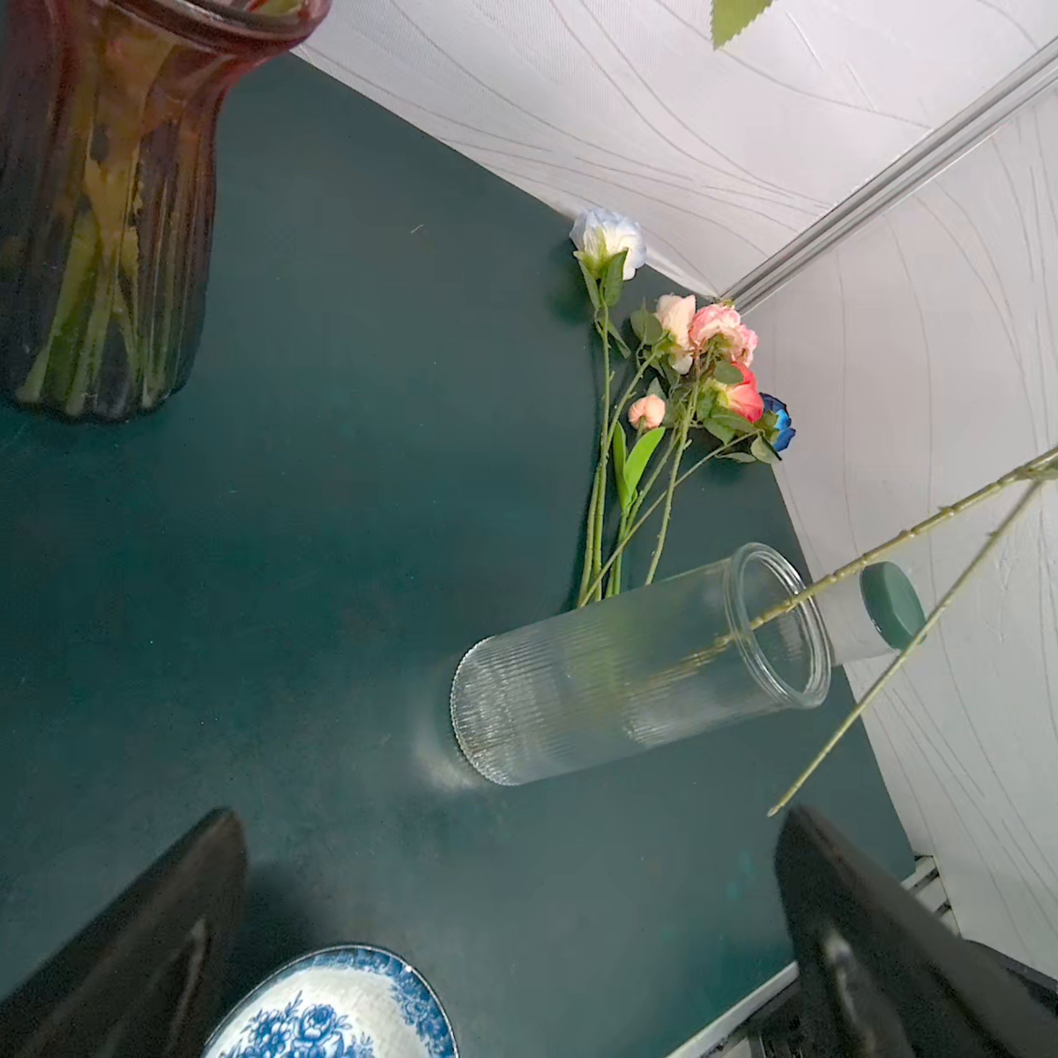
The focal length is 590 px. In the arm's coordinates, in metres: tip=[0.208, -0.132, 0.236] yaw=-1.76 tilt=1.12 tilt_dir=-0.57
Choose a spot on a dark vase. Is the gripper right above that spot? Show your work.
Dark vase: at (75, 240)
Spot straight below the gripper: (183, 866)
Gap right in the picture ≈ -0.108 m
Gap up in the picture ≈ 0.191 m
Picture right, in the arm's axes = (cos(yaw), sin(yaw)) = (cos(-1.76), sin(-1.76)) = (-0.188, -0.982)
Picture up, in the arm's axes = (-sin(yaw), cos(yaw)) = (0.982, -0.188)
Move = gap right × picture right + gap up × picture up = -0.108 × (-0.188, -0.982) + 0.191 × (0.982, -0.188) = (0.208, 0.070) m
Target = tip + move = (0.208, -0.132) + (0.208, 0.070) = (0.416, -0.062) m
Distance to move = √(0.208² + 0.070²) = 0.219 m
Lined up (within 0.02 m)? 0.219 ≥ 0.02, so no
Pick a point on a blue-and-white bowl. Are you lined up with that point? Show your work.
Blue-and-white bowl: at (339, 1004)
Spot straight below the gripper: (183, 866)
Gap right in the picture ≈ 0.068 m
Gap up in the picture ≈ -0.048 m
Picture right, in the arm's axes = (cos(yaw), sin(yaw)) = (cos(-1.76), sin(-1.76)) = (-0.188, -0.982)
Picture up, in the arm's axes = (-sin(yaw), cos(yaw)) = (0.982, -0.188)
Move = gap right × picture right + gap up × picture up = 0.068 × (-0.188, -0.982) + (-0.048) × (0.982, -0.188) = (-0.060, -0.058) m
Target = tip + move = (0.208, -0.132) + (-0.060, -0.058) = (0.148, -0.190) m
Distance to move = √((-0.060)² + (-0.058)²) = 0.083 m
Lined up (within 0.02 m)? 0.083 ≥ 0.02, so no
